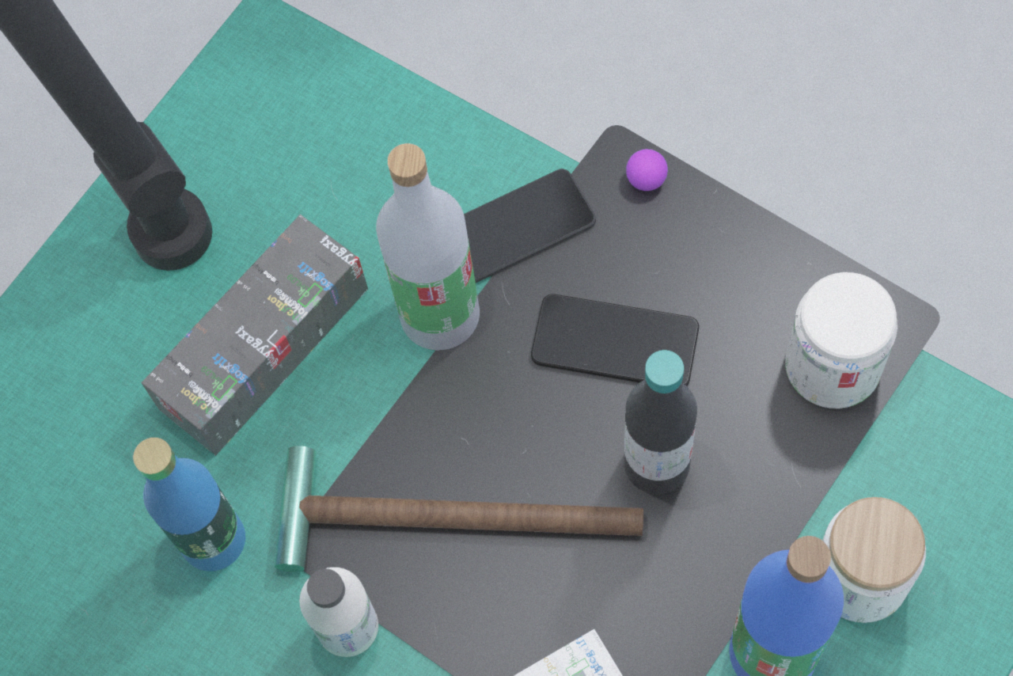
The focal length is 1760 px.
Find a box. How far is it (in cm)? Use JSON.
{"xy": [256, 334], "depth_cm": 159.8}
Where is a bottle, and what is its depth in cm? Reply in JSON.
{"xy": [189, 507], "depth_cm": 144.7}
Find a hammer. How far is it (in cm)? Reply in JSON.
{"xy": [425, 514], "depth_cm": 156.9}
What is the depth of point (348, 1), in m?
2.70
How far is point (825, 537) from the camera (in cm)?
147.3
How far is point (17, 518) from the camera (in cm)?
161.6
